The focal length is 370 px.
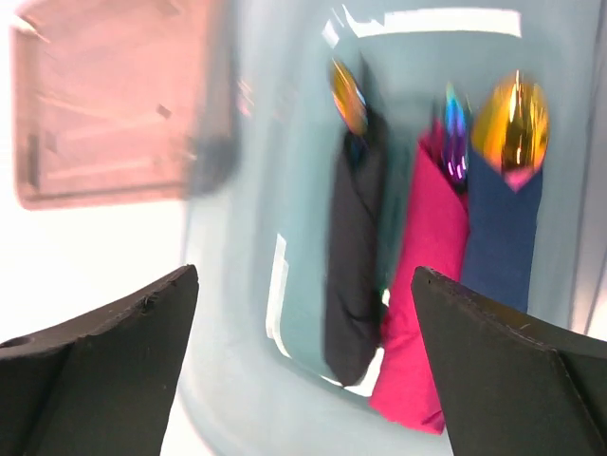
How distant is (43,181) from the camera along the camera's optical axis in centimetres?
45.7

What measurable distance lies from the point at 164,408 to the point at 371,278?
166 millimetres

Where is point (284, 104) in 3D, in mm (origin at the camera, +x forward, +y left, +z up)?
(309, 20, 105)

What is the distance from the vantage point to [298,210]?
307 millimetres

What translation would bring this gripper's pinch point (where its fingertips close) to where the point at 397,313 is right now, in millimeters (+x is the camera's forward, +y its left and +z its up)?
(96, -61, -38)

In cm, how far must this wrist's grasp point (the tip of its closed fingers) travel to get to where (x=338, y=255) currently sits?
11.4

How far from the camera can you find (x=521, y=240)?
0.217 m

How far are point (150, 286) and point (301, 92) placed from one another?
22.8 centimetres

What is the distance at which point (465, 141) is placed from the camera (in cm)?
22.8

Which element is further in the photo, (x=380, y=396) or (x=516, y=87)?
(x=380, y=396)

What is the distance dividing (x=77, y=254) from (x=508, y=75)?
0.462 meters

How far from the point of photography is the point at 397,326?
245 mm

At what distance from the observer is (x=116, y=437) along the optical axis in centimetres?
8.7

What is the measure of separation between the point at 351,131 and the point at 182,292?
17.8 centimetres

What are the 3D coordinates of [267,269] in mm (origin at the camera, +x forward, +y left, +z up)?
(320, 34, -33)

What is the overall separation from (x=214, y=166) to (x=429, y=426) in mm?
265

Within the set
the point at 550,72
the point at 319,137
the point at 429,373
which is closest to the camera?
the point at 550,72

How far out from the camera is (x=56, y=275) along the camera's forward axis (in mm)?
453

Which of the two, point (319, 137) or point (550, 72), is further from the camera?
point (319, 137)

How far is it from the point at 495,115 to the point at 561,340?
17.5cm

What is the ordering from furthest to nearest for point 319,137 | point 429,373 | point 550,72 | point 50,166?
1. point 50,166
2. point 319,137
3. point 429,373
4. point 550,72

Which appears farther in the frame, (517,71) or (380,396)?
(380,396)

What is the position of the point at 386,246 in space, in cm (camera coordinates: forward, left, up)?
(26.4, -5.6, -1.1)

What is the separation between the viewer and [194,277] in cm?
14.8

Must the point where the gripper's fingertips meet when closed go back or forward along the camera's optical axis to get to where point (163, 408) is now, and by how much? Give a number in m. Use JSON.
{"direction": "back", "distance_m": 0.034}

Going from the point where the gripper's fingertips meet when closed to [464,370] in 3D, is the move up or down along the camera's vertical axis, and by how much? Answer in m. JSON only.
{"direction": "down", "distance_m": 0.022}

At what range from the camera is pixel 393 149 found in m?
0.263
